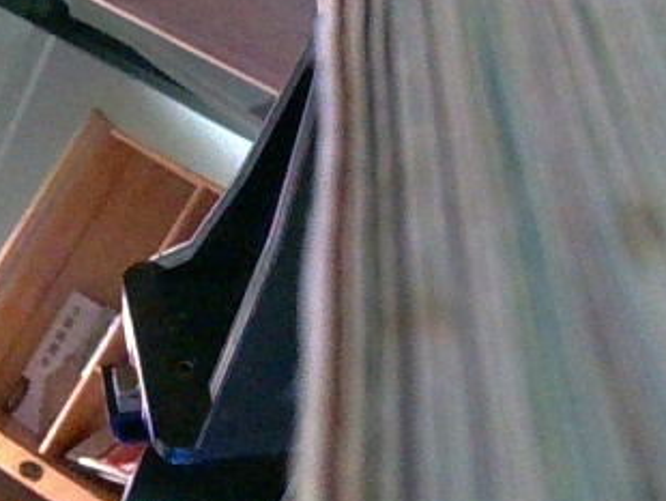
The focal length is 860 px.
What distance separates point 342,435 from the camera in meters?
0.070

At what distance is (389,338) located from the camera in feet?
0.277

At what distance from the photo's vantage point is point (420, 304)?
7.9 centimetres

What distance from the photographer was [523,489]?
0.062 meters

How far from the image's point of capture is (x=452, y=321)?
0.075 meters

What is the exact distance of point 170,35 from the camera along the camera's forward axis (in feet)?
2.792
